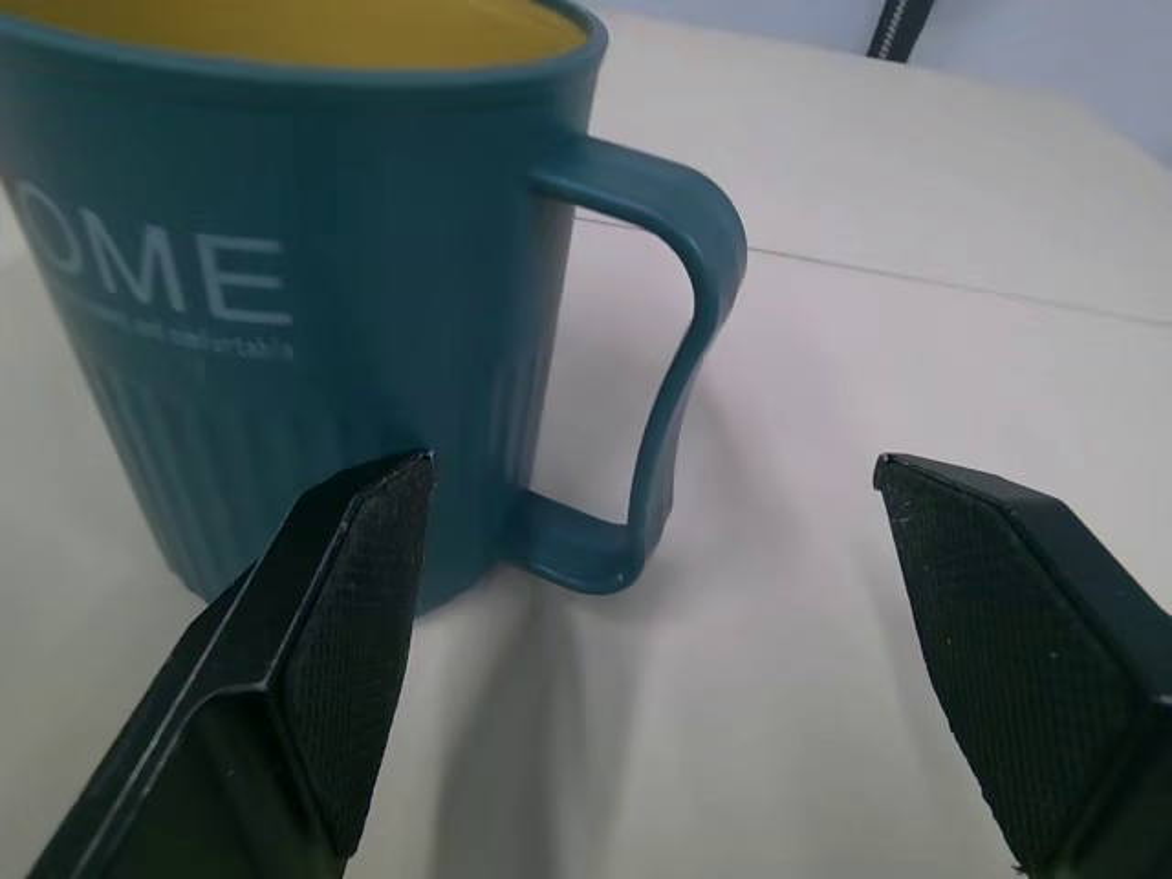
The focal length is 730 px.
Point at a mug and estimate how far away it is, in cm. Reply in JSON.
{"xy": [299, 248], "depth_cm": 7.6}
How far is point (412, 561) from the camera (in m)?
0.085
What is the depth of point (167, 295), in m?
0.079
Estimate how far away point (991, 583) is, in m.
0.073
